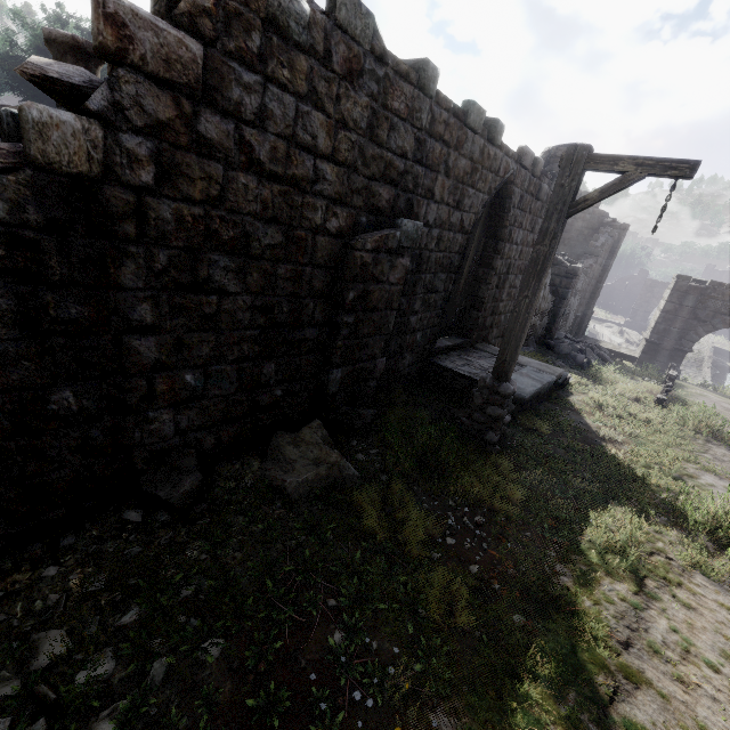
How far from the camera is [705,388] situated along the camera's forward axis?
18656mm

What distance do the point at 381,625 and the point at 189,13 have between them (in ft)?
17.4

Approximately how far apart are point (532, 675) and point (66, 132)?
5441 millimetres

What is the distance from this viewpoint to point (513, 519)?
489 cm

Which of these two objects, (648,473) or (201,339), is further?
(648,473)

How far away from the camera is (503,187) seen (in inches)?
330

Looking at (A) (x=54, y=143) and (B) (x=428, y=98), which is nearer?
(A) (x=54, y=143)

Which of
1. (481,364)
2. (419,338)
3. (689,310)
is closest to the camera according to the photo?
(419,338)

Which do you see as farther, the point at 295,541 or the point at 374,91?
the point at 374,91

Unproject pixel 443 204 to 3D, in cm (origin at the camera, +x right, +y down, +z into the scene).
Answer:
(141, -289, 659)

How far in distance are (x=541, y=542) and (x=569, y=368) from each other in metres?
11.3

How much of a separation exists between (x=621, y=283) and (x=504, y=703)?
6673cm

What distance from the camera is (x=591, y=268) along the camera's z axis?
20.6 m

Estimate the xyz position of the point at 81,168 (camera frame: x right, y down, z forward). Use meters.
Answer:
(-2.05, -1.43, 2.64)

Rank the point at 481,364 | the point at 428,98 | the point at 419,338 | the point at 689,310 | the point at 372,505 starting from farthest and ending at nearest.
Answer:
1. the point at 689,310
2. the point at 481,364
3. the point at 419,338
4. the point at 428,98
5. the point at 372,505

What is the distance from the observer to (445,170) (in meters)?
6.21

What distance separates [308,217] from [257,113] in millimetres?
1163

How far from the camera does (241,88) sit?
131 inches

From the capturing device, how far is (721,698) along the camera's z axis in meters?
3.05

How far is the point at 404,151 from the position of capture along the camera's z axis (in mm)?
5223

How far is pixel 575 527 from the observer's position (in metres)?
4.79

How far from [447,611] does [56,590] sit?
3346 millimetres

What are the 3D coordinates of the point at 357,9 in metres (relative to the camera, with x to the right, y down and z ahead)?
(-0.08, -3.81, 3.91)
